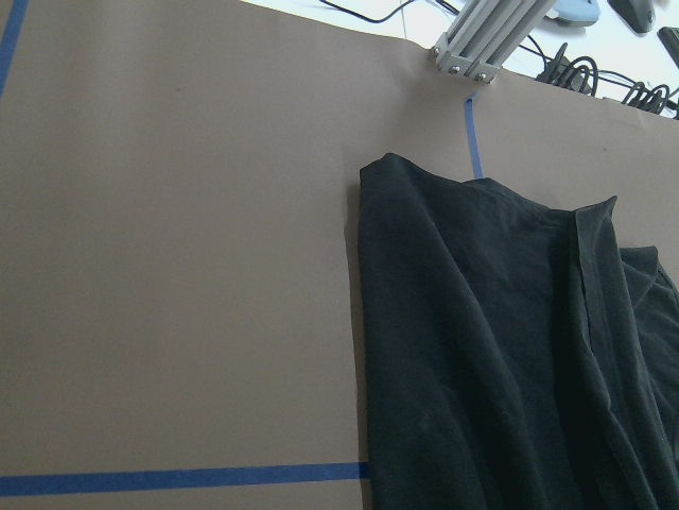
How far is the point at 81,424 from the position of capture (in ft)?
0.92

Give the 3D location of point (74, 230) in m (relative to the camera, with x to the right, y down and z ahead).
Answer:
(-0.173, -0.018, 0.321)

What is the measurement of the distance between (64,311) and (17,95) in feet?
0.54

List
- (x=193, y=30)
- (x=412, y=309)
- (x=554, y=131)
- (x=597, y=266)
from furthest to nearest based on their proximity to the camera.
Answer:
1. (x=554, y=131)
2. (x=597, y=266)
3. (x=193, y=30)
4. (x=412, y=309)

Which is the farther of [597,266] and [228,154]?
[597,266]

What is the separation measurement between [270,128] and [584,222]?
316mm

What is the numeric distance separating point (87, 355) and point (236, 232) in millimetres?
126

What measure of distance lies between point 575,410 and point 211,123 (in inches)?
14.65

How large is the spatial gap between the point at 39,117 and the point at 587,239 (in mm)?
478

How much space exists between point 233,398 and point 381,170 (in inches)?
8.95

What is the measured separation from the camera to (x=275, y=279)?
357 mm

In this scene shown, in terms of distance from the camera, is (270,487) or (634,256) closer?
(270,487)

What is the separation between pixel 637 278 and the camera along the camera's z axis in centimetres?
49.2

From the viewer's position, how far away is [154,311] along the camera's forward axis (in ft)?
1.05

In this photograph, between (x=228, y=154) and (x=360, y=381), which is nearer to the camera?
(x=360, y=381)

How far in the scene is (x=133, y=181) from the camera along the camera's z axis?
349 mm

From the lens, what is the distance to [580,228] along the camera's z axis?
475mm

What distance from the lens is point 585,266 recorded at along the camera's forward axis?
1.520 feet

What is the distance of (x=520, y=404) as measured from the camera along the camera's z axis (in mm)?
366

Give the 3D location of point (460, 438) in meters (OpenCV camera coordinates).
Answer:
(0.086, 0.128, 0.351)

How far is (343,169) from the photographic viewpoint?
41.9 centimetres

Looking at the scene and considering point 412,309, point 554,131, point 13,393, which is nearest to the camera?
point 13,393

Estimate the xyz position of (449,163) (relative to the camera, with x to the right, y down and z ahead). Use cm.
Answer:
(10.3, -9.0, 46.7)
